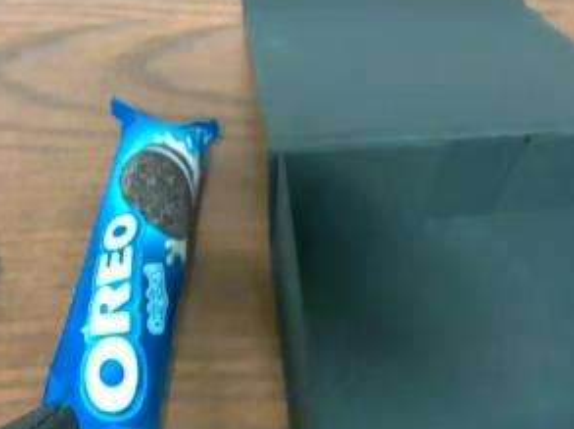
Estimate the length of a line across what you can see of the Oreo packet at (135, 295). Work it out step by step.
Actual size ≈ 4.3 cm
Edge pixels: (76, 286), (177, 303)
Size in the image = √((177 - 76)² + (303 - 286)²) = 102 px
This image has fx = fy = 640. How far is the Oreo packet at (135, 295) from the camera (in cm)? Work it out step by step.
Depth = focal length × actual size / size in the image = 640 × 4.3 / 102 = 27.0 cm
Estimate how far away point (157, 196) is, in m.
0.299
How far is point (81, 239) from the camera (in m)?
0.326
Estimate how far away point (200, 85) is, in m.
0.385
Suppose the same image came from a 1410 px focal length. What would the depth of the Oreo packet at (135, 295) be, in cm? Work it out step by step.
Depth = focal length × actual size / size in the image = 1410 × 4.3 / 102 = 59.4 cm
